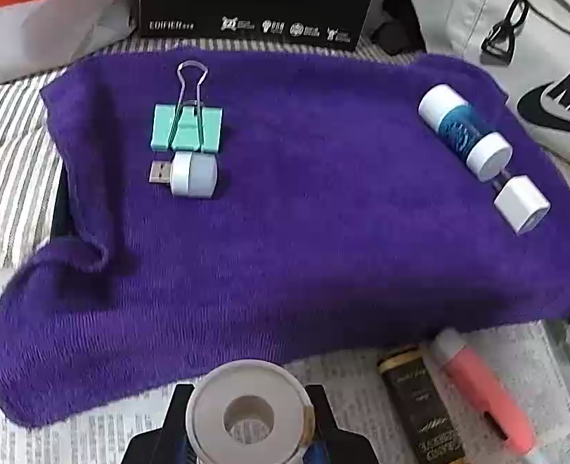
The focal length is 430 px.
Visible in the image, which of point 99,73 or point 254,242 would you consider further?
point 99,73

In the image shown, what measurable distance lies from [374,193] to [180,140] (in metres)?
0.122

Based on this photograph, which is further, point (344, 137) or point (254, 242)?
point (344, 137)

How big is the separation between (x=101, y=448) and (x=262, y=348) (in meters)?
0.078

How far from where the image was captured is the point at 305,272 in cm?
21.4

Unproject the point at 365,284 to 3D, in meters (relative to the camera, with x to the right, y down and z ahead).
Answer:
(0.041, 0.026, 0.216)

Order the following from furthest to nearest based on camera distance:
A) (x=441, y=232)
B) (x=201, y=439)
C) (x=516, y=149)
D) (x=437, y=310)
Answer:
(x=516, y=149) > (x=441, y=232) > (x=437, y=310) > (x=201, y=439)

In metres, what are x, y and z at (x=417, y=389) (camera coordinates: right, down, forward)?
(0.061, 0.069, 0.179)

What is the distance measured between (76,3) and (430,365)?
338 mm

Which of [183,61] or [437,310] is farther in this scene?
[183,61]

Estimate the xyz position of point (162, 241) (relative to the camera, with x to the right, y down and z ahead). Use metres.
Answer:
(-0.061, 0.004, 0.210)

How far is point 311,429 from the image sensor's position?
93 mm

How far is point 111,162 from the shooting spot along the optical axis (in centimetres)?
22.4

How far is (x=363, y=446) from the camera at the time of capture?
0.087 meters

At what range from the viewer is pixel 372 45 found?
1.429 ft

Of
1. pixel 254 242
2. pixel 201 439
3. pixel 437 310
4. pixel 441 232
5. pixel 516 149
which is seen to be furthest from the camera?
pixel 516 149

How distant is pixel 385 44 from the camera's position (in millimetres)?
431

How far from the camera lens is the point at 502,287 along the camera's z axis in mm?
192

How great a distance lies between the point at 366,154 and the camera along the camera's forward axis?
0.941 feet

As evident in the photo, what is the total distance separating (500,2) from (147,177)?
328mm

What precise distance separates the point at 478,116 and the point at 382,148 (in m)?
0.084

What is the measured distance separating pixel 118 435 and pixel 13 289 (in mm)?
73

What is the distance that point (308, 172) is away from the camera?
0.262 m
